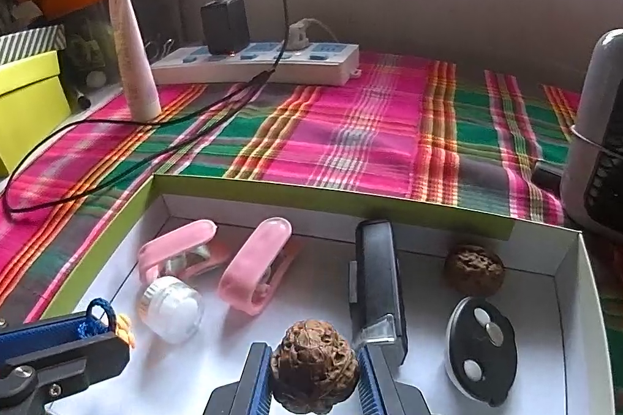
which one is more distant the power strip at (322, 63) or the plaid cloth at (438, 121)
The power strip
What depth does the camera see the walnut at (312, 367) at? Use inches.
4.1 in
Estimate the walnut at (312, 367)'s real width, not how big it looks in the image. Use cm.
2.6 cm
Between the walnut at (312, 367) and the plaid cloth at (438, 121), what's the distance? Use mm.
267 mm
